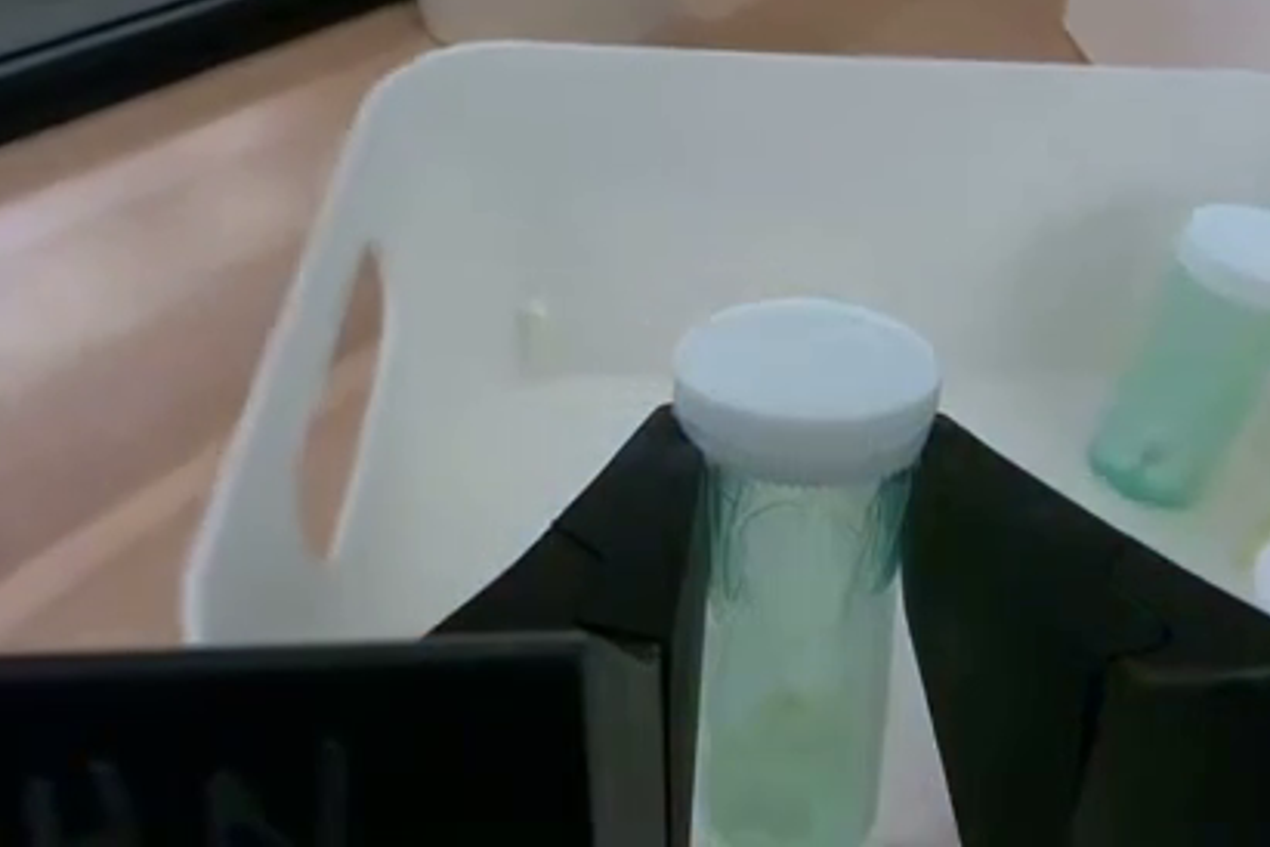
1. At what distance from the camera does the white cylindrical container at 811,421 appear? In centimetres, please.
8.9 cm.
